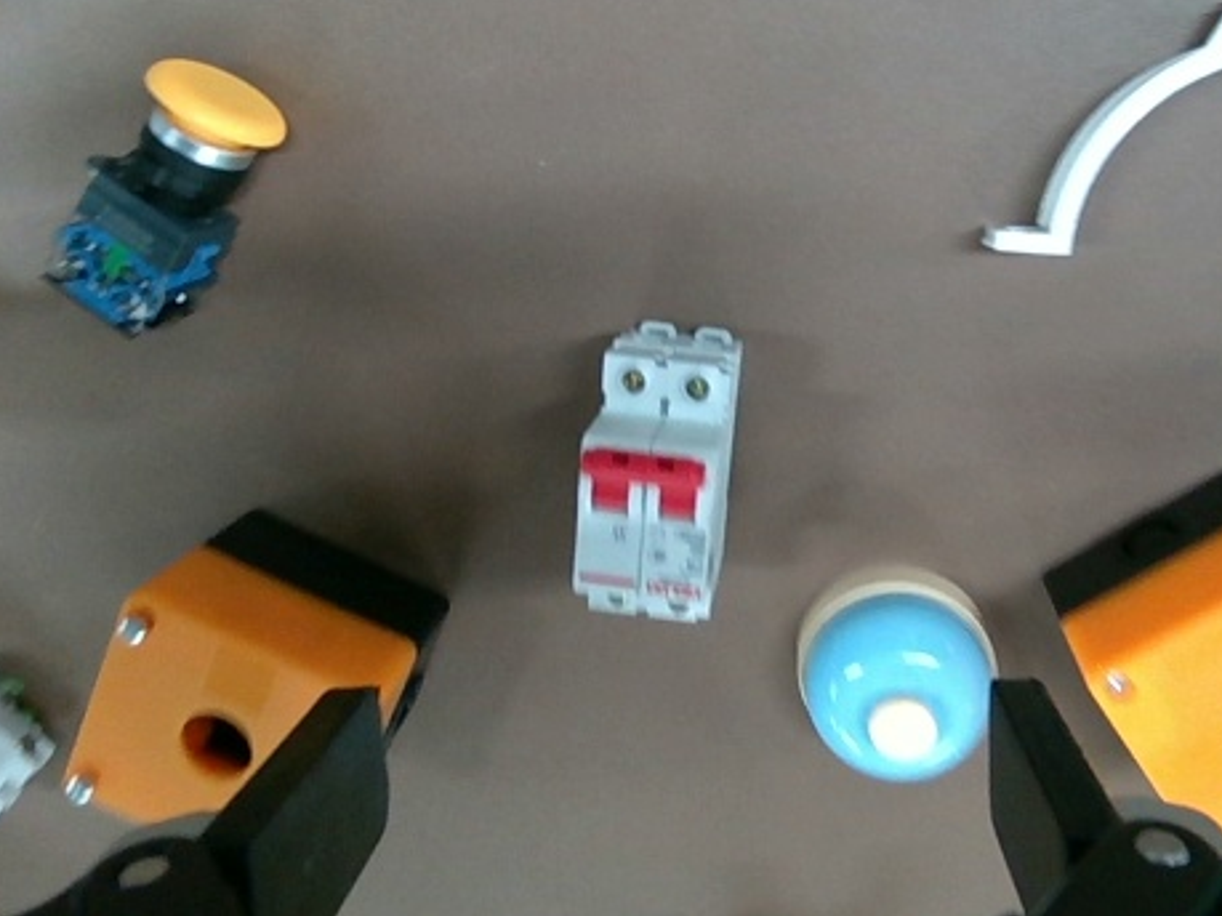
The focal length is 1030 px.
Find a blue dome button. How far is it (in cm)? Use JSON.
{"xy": [890, 672], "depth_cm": 30.2}
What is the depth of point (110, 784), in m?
0.301
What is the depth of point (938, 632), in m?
0.307
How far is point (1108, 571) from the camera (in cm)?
31.2
